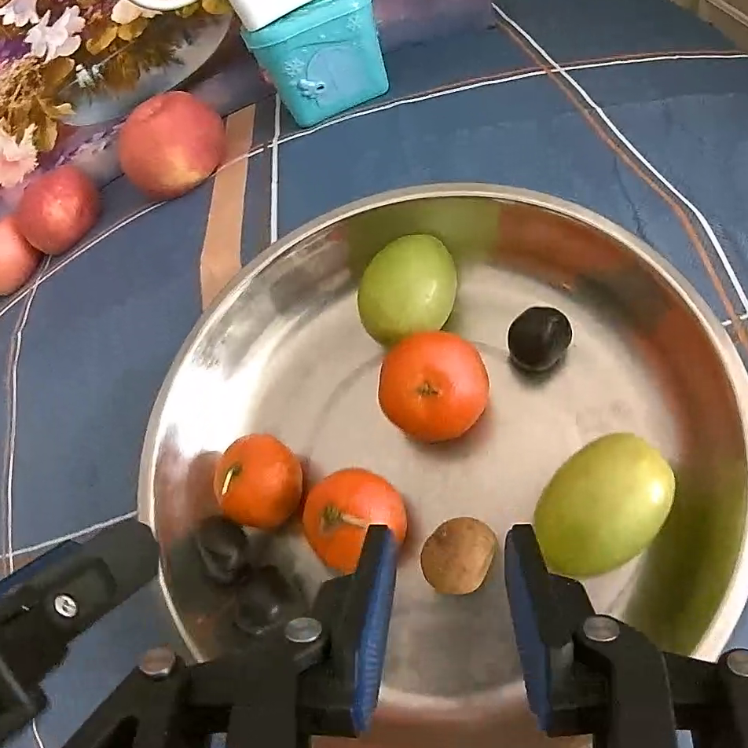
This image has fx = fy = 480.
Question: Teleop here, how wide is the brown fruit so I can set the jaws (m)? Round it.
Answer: 0.02 m

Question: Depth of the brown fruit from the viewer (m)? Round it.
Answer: 0.12 m

